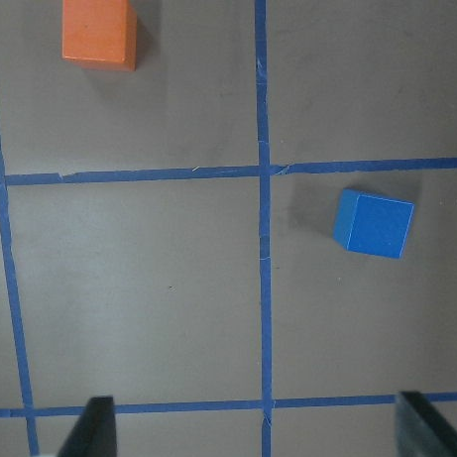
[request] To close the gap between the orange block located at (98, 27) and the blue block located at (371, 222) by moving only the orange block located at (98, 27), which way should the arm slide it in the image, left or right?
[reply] Right
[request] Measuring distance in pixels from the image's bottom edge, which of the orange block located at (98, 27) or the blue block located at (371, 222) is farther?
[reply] The orange block
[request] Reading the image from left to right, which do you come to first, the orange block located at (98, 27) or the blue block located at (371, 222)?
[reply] The orange block
